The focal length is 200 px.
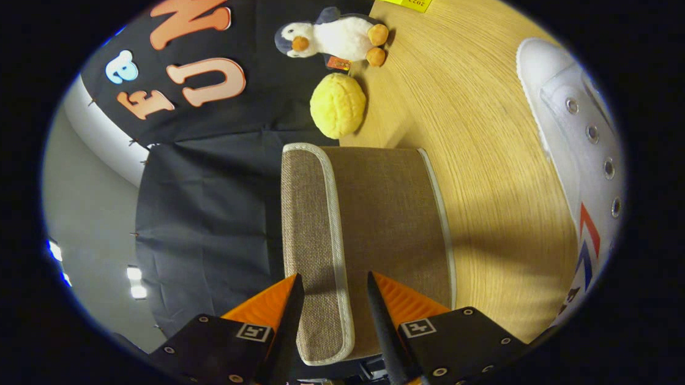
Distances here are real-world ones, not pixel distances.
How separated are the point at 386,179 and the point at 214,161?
3.470ft

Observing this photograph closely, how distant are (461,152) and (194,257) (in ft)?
3.951

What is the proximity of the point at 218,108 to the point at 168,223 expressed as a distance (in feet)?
2.628

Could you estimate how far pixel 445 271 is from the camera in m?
0.179

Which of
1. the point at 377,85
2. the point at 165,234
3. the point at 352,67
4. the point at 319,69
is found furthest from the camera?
the point at 165,234

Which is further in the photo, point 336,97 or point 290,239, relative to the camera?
point 336,97

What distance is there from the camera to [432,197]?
20.9cm

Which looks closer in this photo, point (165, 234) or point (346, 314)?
point (346, 314)

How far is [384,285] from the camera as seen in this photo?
11.3cm

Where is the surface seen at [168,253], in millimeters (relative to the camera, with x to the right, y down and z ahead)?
(-1018, 412, 793)

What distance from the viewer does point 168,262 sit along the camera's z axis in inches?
30.68

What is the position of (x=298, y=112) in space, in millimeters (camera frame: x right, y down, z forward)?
(-213, -456, 906)

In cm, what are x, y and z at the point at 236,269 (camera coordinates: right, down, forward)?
(-52.2, 43.9, 83.3)

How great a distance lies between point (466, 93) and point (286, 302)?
0.821 ft

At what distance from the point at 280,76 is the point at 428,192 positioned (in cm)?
74.0

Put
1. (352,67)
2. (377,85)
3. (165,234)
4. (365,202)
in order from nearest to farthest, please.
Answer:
(365,202)
(377,85)
(352,67)
(165,234)

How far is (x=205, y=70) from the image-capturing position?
46.5 centimetres

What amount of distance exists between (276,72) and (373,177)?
69.4 centimetres

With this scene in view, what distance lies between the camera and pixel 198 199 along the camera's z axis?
2.911 feet

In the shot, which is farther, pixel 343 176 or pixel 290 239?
pixel 343 176

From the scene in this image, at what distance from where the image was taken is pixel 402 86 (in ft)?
0.861

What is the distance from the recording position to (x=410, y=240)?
0.183 metres

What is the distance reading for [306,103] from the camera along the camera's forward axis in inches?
33.69
